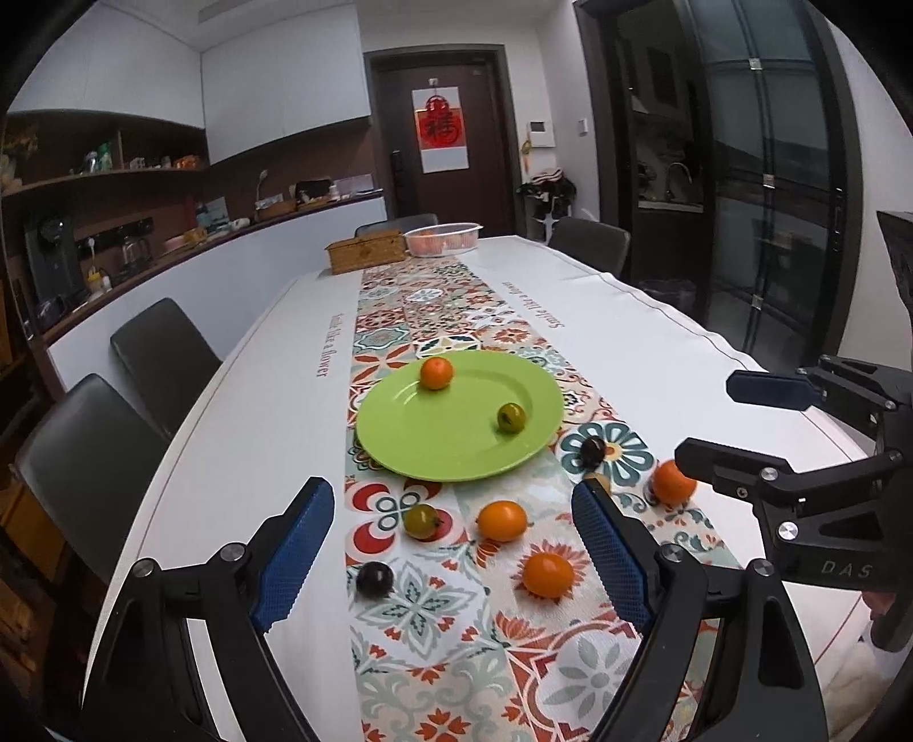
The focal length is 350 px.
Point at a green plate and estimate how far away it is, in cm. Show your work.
Position in the image: (416, 431)
Edges: (359, 441), (560, 392)
Apparent span = √((560 - 359)² + (441 - 392)²) = 207 px
Actual span ≈ 21.7 cm
Distance = focal length × actual span / apparent span = 350 × 21.7 / 207 = 36.7 cm
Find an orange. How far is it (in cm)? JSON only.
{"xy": [502, 521], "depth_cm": 24.1}
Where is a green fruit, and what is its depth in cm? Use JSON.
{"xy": [420, 521], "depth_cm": 25.3}
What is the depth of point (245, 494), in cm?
31.8
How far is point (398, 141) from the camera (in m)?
2.028
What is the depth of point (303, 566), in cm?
8.8
